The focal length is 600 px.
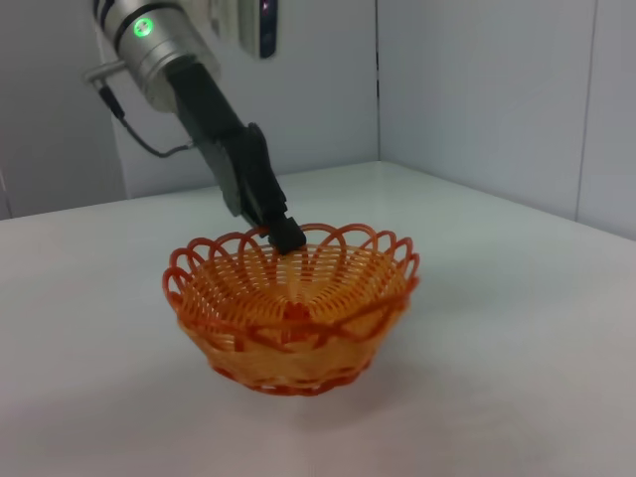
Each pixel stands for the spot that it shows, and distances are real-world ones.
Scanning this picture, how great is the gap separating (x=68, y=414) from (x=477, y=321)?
27.1cm

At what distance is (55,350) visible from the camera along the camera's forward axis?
42.5cm

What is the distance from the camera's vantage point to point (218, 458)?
1.009 ft

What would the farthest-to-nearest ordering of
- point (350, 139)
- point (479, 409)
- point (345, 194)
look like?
1. point (350, 139)
2. point (345, 194)
3. point (479, 409)

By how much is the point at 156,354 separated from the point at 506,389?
0.228 metres

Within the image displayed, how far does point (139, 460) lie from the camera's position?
0.310 m

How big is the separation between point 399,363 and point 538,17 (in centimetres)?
44.0

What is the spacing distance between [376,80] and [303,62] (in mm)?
127

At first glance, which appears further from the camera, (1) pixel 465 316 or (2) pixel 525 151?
(2) pixel 525 151

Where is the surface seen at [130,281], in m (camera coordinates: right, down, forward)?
(-0.172, 0.037, 0.537)

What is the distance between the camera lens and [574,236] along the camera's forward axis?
23.02 inches

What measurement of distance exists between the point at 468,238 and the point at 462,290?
0.419ft

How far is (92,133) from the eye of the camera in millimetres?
1106

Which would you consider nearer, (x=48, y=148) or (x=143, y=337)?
(x=143, y=337)

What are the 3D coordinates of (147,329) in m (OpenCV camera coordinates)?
(-0.131, 0.066, 0.448)

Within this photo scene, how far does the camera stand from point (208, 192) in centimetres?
83.5

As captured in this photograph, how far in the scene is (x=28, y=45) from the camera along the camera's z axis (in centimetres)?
104.0

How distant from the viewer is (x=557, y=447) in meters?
0.299

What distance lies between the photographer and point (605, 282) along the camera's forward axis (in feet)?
1.567

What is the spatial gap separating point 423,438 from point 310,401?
7.0cm

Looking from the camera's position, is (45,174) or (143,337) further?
(45,174)

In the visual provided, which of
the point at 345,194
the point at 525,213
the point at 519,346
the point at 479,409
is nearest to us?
the point at 479,409

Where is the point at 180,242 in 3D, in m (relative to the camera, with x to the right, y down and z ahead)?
(-0.151, 0.003, 0.631)
